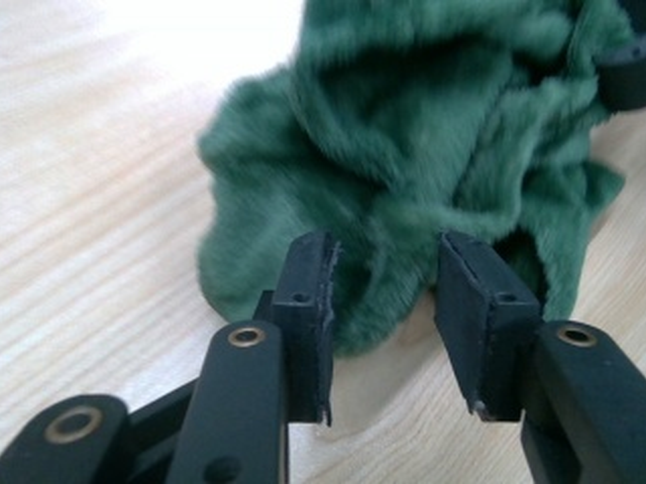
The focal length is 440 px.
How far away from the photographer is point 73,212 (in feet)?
0.593

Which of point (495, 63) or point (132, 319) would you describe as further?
point (132, 319)

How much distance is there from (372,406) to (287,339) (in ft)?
0.278

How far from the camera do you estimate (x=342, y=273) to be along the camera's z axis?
11.8cm

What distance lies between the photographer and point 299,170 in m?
0.120

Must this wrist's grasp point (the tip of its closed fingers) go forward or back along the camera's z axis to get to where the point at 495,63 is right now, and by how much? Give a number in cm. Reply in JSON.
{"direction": "forward", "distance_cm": 1.9}

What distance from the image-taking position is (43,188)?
186 mm

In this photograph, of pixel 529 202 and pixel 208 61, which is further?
pixel 208 61

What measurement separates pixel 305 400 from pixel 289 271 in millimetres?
24

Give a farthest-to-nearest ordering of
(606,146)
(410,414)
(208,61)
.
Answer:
(208,61) > (606,146) > (410,414)

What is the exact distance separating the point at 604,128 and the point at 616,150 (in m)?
0.014

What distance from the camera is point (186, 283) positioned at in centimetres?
16.7

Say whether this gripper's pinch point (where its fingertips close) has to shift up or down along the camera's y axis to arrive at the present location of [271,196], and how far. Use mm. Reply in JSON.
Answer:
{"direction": "up", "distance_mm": 20}

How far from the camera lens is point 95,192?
186 millimetres

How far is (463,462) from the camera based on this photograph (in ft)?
0.454

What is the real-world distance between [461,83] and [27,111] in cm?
19.4

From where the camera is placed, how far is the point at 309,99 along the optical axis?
0.105 m

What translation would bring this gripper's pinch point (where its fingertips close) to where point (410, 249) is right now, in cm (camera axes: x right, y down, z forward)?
(0.7, -0.6, -0.8)

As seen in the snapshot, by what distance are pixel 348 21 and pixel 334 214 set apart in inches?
1.91

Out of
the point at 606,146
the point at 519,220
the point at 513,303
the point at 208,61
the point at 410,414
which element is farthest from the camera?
the point at 208,61

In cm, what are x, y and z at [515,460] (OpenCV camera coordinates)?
(6.2, 7.1, 13.9)

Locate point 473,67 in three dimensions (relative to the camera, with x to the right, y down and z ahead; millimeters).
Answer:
(46, -53, 132)

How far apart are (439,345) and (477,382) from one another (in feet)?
0.267

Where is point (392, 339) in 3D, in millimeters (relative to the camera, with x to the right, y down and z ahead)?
(25, 35, 157)

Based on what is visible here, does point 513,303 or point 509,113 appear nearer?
point 513,303

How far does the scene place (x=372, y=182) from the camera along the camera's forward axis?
0.119m

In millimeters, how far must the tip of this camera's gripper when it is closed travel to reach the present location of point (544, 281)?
44
